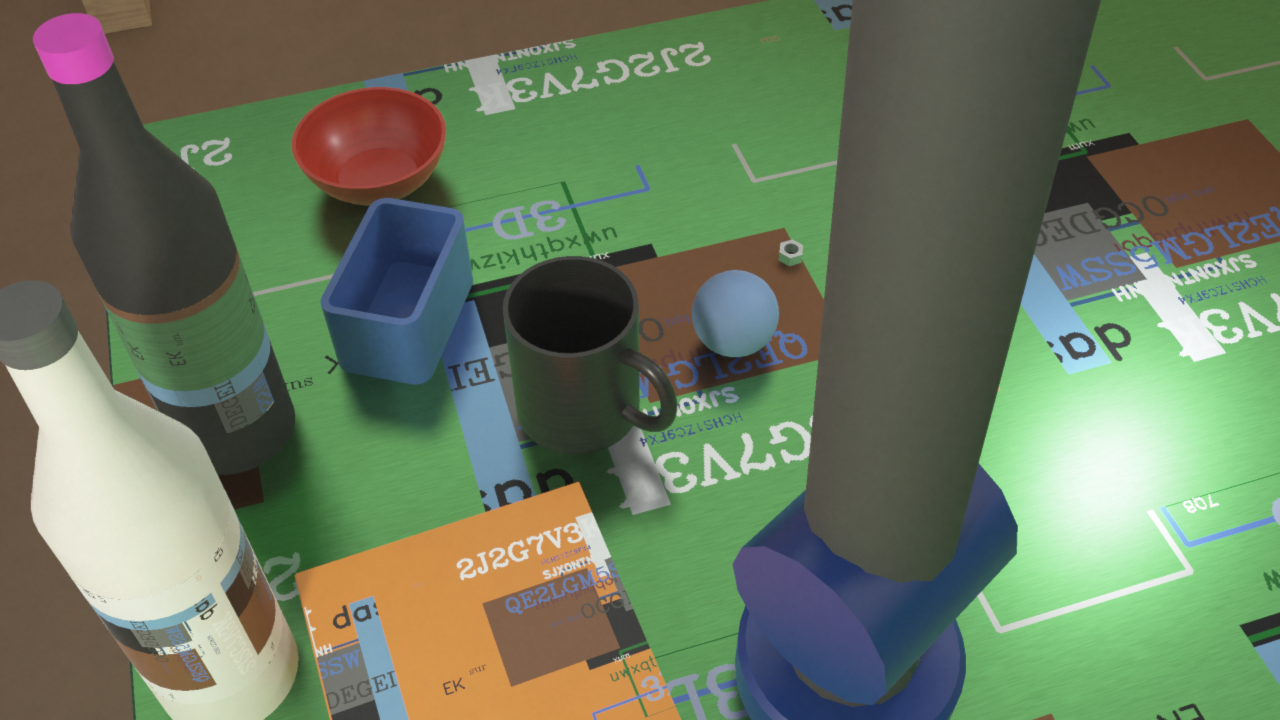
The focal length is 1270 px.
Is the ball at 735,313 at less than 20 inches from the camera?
no

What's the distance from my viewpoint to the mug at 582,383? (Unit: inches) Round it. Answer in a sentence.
The distance between the lens and the mug at 582,383 is 29 inches.

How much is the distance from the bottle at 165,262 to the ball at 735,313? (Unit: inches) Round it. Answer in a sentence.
In the real scene, the bottle at 165,262 and the ball at 735,313 are separated by 13 inches, point to point.

